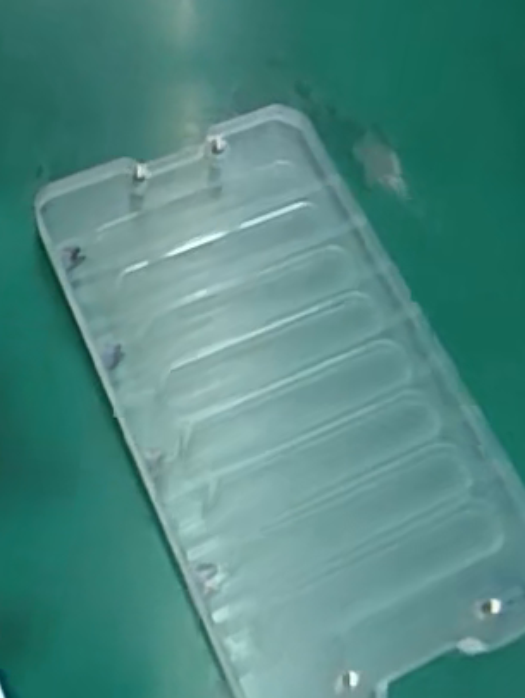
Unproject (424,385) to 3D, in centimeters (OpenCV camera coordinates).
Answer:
(3.3, 0.7, 21.1)

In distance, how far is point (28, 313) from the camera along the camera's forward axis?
21.7 cm

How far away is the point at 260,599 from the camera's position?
0.629 feet

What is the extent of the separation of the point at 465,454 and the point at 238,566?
0.052 m

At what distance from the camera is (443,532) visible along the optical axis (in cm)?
20.0

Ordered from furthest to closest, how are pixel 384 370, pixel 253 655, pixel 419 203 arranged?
1. pixel 419 203
2. pixel 384 370
3. pixel 253 655

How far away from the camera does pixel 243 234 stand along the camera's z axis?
0.218 meters

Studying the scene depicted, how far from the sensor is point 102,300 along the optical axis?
207 millimetres

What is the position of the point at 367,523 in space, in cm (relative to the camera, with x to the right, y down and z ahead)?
(2.0, 3.3, 20.0)

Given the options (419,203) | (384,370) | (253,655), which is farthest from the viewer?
(419,203)

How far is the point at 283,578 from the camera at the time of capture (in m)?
0.194

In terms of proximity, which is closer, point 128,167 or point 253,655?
point 253,655

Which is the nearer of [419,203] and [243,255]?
[243,255]

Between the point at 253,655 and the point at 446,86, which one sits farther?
the point at 446,86

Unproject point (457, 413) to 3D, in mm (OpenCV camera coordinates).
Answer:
(40, 12, 211)

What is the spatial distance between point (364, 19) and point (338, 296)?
86 millimetres

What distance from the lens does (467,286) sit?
0.789ft

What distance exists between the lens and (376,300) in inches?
8.59

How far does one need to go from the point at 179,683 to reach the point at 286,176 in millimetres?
108

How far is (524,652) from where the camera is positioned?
0.204 meters

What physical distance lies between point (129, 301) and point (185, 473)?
3.8cm
